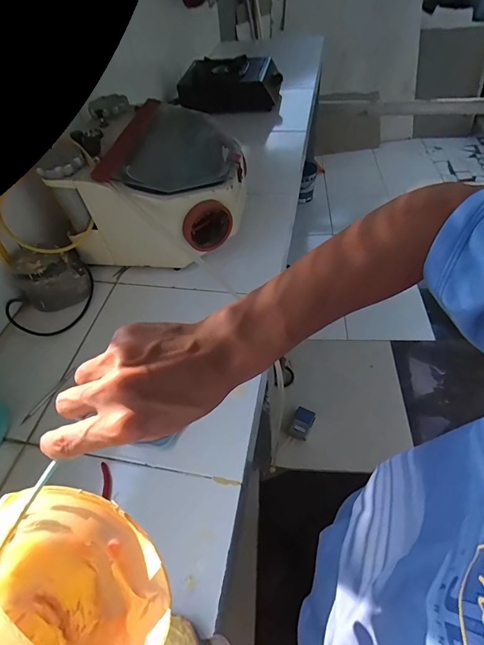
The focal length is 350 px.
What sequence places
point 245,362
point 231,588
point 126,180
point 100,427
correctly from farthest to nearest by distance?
1. point 231,588
2. point 126,180
3. point 245,362
4. point 100,427

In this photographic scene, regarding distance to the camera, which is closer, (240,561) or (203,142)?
(203,142)

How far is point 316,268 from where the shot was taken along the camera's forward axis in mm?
264

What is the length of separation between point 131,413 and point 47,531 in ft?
0.471

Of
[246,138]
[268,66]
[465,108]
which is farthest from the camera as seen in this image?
[465,108]

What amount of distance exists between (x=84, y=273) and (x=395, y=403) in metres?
1.283

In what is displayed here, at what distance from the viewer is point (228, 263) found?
3.380ft

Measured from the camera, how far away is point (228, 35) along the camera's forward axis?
229.5cm

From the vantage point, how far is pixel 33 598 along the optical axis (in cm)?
25.4

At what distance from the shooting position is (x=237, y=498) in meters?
0.541

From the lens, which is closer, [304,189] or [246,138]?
[246,138]

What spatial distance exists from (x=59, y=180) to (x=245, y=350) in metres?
0.671

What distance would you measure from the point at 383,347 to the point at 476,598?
4.794 ft

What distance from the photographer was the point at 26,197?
0.794m

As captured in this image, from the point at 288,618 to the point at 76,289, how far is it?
4.058 ft

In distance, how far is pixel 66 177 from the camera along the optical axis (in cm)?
70.2

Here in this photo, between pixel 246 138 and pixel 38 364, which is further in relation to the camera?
pixel 246 138

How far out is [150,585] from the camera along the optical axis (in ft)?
0.851

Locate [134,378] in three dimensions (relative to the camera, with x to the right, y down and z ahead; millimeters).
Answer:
(-65, 34, 210)

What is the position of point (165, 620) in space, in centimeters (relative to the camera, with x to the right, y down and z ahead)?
(-5.2, 20.3, 23.6)

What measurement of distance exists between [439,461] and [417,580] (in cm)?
9.7

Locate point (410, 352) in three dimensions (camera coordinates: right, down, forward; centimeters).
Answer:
(75.4, 13.5, 155.4)

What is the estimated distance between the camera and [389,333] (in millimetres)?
1556
